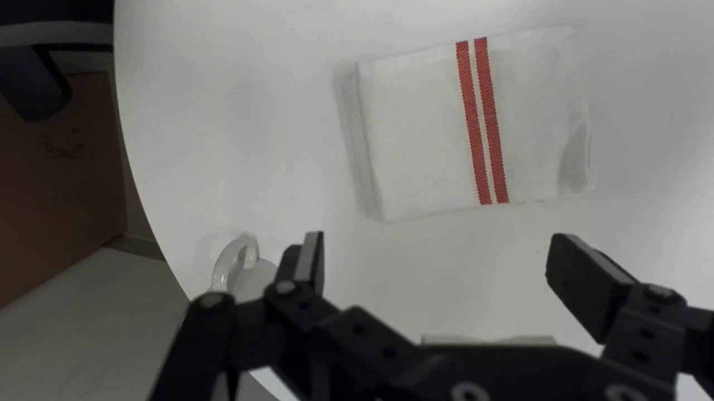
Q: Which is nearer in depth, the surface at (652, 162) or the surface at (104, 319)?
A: surface at (652, 162)
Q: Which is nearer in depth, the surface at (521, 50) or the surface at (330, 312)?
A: surface at (330, 312)
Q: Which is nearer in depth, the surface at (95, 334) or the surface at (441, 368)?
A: surface at (441, 368)
